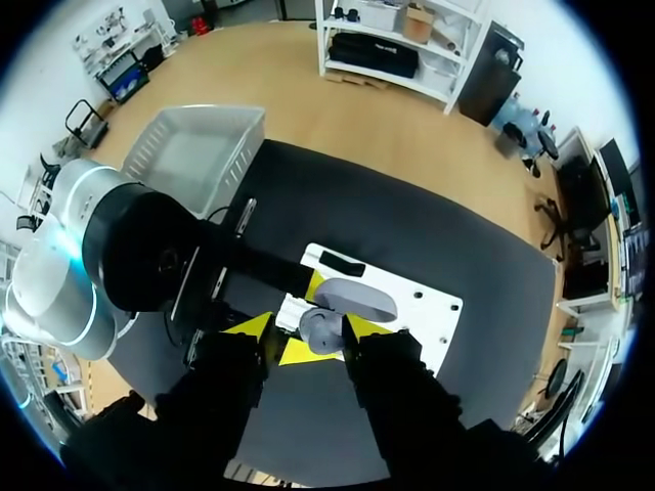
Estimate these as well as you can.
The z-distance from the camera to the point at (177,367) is 29.4 cm.
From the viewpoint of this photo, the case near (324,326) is 11.9 cm away.
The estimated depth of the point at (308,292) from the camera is 13.9 cm.
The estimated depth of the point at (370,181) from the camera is 39.0 cm.
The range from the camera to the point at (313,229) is 36.8 cm.
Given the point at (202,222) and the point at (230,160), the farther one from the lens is the point at (230,160).
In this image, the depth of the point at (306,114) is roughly 139.8 cm.
